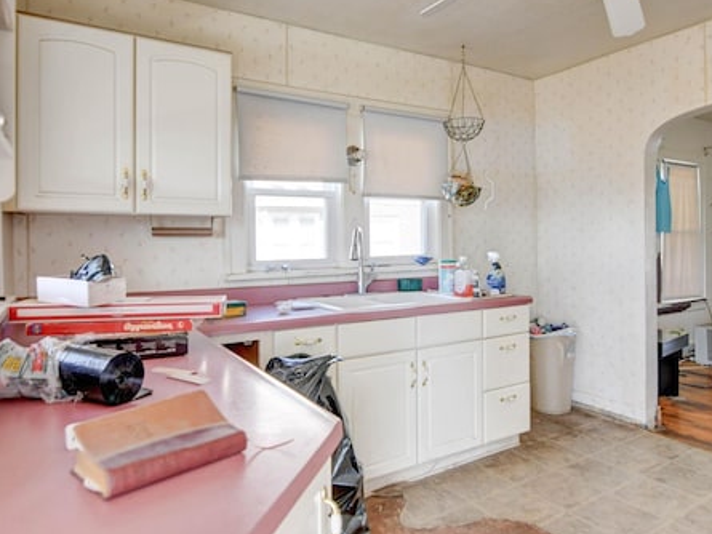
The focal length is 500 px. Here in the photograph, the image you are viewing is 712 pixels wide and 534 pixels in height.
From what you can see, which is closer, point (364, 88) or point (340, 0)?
point (340, 0)

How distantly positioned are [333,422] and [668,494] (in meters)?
2.25

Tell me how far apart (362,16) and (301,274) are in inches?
58.8

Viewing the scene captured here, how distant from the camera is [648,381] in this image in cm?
326

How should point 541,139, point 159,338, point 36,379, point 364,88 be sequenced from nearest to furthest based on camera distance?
point 36,379
point 159,338
point 364,88
point 541,139

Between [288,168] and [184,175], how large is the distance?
693 mm

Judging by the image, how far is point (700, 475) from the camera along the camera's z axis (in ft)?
8.61

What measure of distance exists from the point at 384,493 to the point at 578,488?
96 cm

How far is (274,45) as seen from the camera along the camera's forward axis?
2815 millimetres

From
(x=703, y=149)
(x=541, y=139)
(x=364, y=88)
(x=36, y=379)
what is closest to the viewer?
(x=36, y=379)

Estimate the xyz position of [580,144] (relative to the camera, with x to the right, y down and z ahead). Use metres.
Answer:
(1.65, -0.90, 3.61)

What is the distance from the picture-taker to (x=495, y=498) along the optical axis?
2.45 m

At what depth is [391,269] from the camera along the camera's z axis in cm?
326

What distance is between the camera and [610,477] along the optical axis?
103 inches

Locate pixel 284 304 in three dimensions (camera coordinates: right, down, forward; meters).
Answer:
(-0.37, 0.19, 2.60)

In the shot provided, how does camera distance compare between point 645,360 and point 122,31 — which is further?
point 645,360

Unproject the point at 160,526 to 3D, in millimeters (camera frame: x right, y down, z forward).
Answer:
(-245, 326, 660)

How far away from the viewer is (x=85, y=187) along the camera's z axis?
6.90 ft

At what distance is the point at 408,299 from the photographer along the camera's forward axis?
3033mm

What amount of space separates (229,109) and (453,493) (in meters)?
2.15

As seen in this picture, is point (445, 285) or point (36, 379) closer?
point (36, 379)

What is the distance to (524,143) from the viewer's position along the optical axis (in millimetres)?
3875

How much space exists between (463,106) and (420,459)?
7.78 feet
